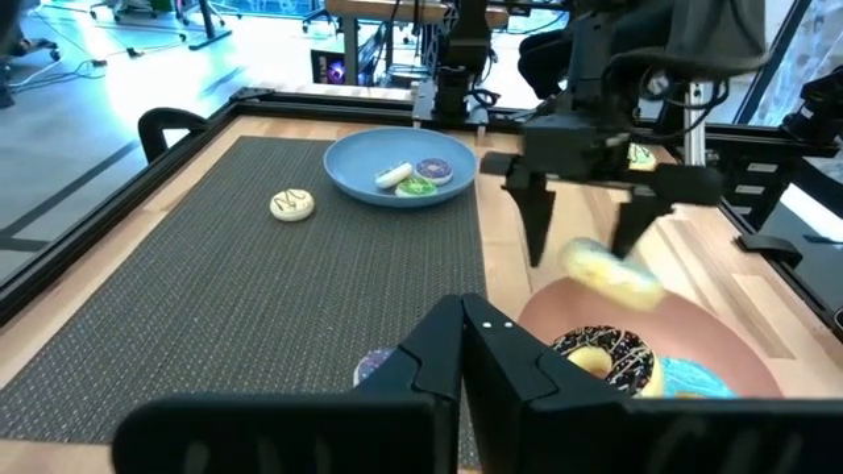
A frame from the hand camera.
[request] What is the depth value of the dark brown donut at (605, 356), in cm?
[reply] 29.3 cm.
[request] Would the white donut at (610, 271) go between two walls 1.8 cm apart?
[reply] No.
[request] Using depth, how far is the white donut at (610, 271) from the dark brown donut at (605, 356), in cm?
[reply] 6.9 cm.
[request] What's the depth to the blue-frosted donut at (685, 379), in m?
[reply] 0.298 m.
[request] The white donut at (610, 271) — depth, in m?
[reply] 0.329 m.
